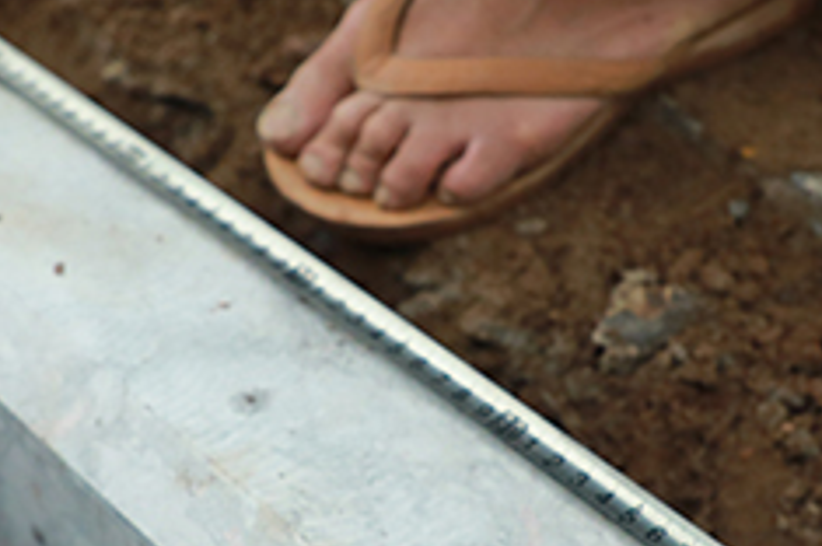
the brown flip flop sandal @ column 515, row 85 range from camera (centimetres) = 78.3
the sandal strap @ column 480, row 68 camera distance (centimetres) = 78.2
